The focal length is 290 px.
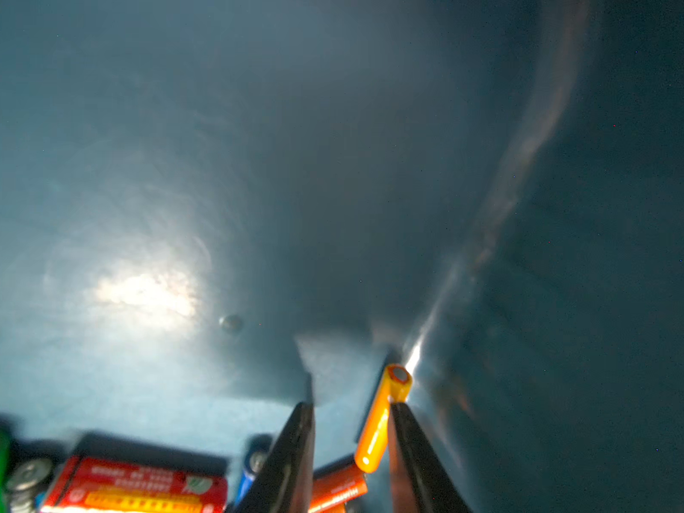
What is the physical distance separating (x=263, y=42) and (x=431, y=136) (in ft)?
0.139

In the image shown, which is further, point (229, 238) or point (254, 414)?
point (254, 414)

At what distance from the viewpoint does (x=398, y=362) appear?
103 mm

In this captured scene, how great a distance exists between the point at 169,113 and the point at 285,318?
5.4cm

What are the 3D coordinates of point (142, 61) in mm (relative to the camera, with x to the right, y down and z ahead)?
(-37, -33, 53)

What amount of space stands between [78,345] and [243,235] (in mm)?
49

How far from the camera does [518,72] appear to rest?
0.069 meters

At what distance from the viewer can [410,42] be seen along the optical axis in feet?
0.203

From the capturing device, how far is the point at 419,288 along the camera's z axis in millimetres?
90

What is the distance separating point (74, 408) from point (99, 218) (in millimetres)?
54

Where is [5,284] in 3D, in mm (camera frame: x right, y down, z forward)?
(-73, 6, 63)

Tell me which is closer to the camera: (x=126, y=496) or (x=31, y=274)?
(x=31, y=274)

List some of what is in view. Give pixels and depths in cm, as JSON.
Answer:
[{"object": "thin orange battery", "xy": [379, 422], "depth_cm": 10.2}]

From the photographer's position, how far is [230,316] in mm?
79

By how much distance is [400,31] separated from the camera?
0.061 m

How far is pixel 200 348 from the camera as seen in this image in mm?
81

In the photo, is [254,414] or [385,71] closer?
[385,71]

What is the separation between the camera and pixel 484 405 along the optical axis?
0.082 metres
